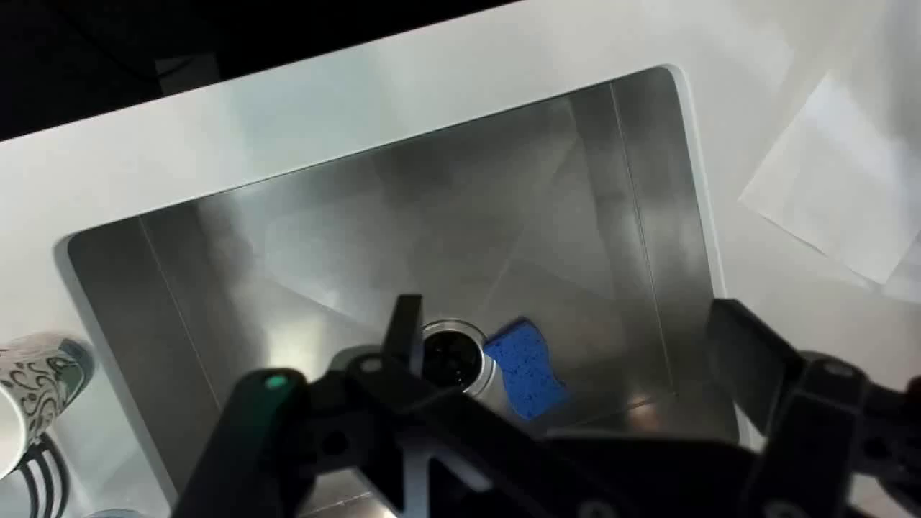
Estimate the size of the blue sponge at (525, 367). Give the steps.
Real span ≈ 12.0 cm
Edges: (505, 327), (546, 409)
Span in the image = √((546 - 505)² + (409 - 327)²) = 92 px
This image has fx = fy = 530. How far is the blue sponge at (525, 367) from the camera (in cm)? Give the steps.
Depth = focal length · real span / span in the image = 530 · 12.0 / 92 = 69.1 cm
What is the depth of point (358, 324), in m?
0.648
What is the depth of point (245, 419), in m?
0.096
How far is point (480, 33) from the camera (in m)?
0.432
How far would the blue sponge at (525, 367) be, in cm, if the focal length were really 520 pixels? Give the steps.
Depth = focal length · real span / span in the image = 520 · 12.0 / 92 = 67.8 cm
